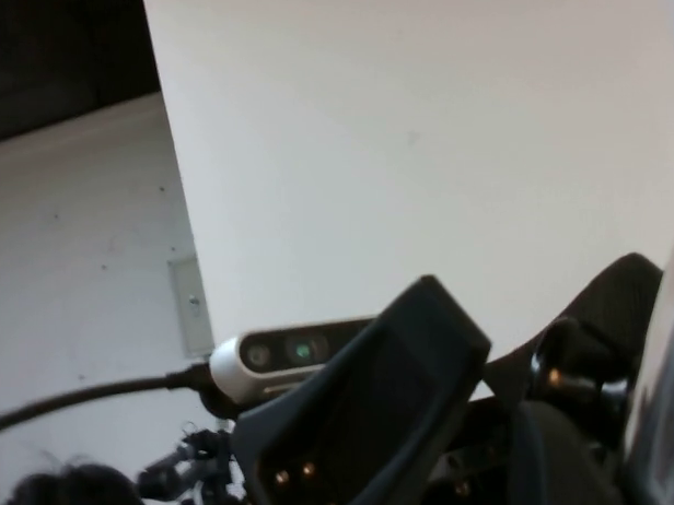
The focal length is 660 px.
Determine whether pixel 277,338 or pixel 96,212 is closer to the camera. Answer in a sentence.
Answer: In this photo, of pixel 277,338 and pixel 96,212, the one closer to the camera is pixel 277,338.
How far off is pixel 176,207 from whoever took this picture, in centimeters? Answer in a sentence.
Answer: The distance between the lens and pixel 176,207 is 187 centimeters.
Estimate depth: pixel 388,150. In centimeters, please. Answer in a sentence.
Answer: The estimated depth of pixel 388,150 from the camera is 89 centimeters.
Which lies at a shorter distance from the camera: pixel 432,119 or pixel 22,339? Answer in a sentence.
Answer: When pixel 432,119 and pixel 22,339 are compared by distance to the camera, the closer is pixel 432,119.
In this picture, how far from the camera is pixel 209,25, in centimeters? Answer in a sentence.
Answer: Pixel 209,25 is at a depth of 102 centimeters.
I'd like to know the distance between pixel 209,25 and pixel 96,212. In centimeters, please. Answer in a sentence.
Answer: The estimated distance from pixel 96,212 to pixel 209,25 is 109 centimeters.
